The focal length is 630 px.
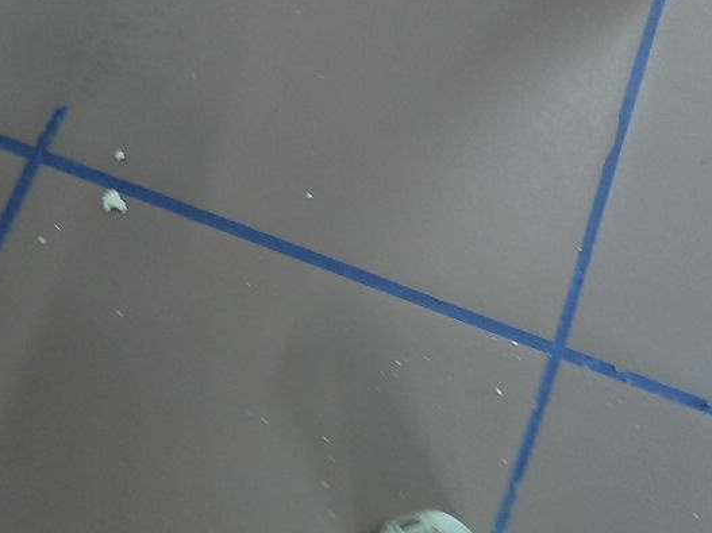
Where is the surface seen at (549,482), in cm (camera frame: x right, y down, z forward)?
(14.0, 15.6, 45.3)

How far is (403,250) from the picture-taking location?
459mm

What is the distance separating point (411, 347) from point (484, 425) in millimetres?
77

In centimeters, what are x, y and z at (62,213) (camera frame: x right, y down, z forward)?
(-20.2, -3.6, 42.9)

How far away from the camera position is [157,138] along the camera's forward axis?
1.458 ft

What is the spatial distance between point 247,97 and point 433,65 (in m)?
0.143

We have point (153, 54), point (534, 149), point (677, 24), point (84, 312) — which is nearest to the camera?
point (84, 312)

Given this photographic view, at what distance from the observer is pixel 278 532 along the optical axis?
0.422m

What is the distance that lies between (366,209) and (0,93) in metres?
0.268

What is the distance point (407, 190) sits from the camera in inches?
18.31

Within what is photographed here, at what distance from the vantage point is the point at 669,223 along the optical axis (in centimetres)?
49.3

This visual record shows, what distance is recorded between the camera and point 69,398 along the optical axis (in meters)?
0.414

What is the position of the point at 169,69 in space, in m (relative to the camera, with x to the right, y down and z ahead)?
(-0.134, -0.142, 0.452)

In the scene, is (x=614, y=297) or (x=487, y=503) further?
(x=614, y=297)

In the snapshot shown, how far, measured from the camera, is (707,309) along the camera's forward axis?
1.601 ft

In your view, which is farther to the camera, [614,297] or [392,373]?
[614,297]

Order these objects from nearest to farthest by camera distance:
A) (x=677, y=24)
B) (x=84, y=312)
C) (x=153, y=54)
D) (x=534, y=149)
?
(x=84, y=312)
(x=153, y=54)
(x=534, y=149)
(x=677, y=24)

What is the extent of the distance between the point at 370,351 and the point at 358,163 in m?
0.137

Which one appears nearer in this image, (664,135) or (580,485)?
(580,485)

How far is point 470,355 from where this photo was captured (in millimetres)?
456

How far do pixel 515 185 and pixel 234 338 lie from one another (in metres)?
0.237

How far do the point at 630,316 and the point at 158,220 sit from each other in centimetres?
35.5

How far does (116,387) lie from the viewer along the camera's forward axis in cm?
41.9
